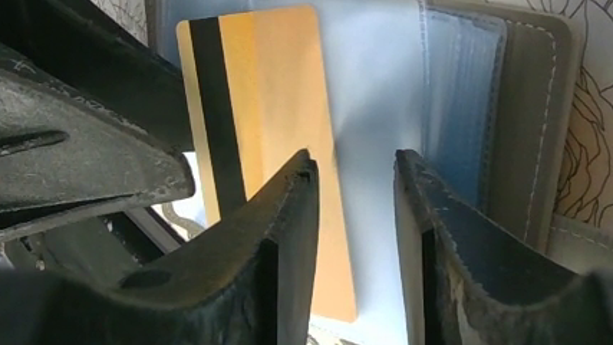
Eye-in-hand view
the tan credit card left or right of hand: left
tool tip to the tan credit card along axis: 3.1cm
